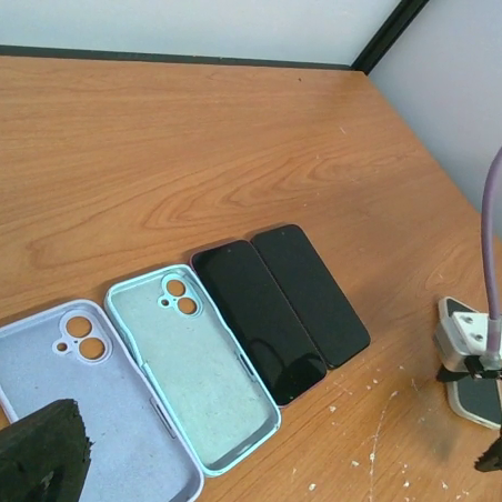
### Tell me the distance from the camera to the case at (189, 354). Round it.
32 cm.

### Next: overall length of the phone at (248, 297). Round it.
14 cm.

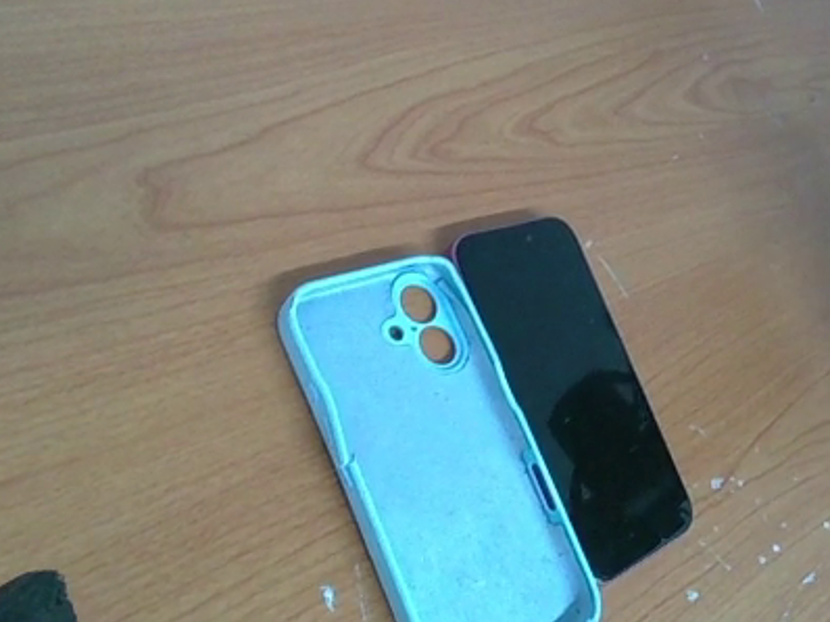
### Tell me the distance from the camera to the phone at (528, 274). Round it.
34 cm.

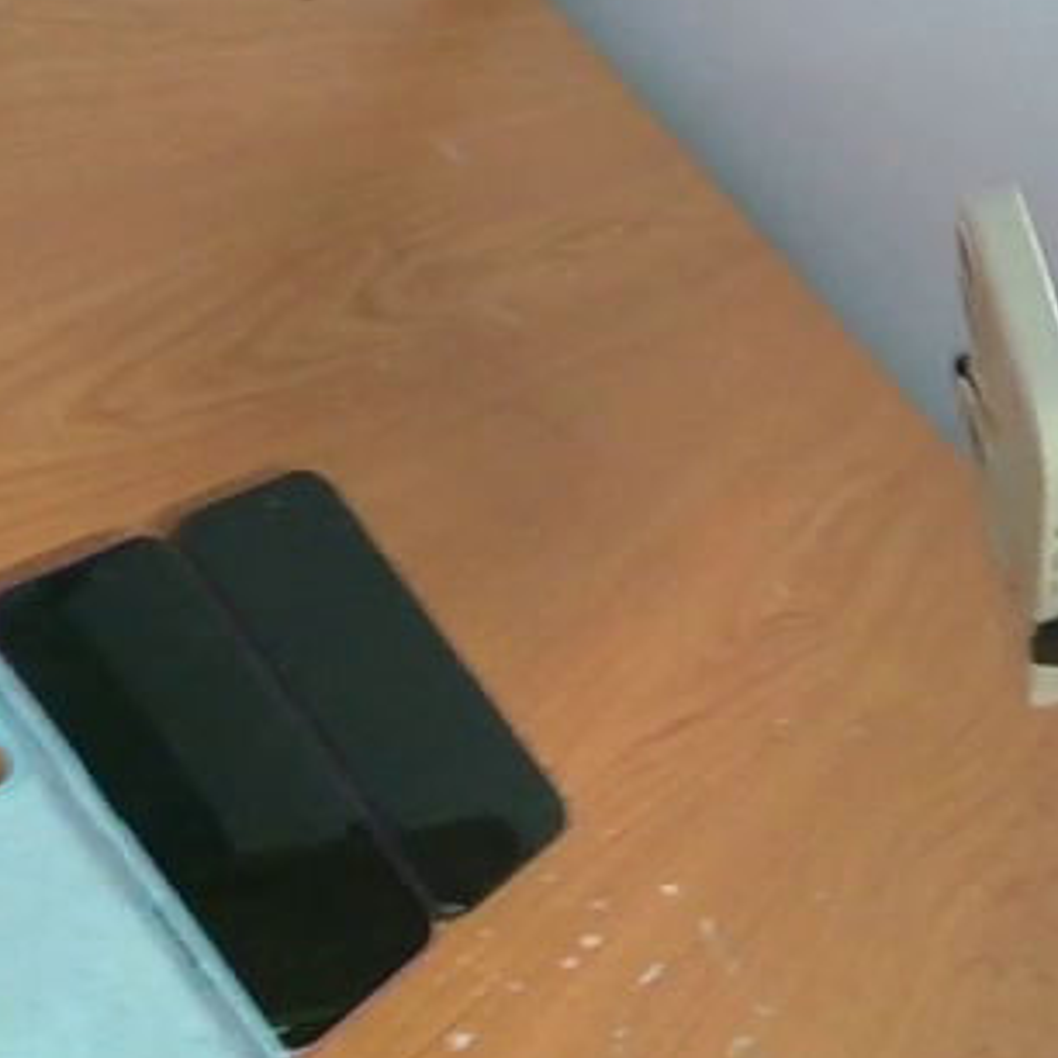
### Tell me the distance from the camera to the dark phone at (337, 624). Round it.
42 cm.

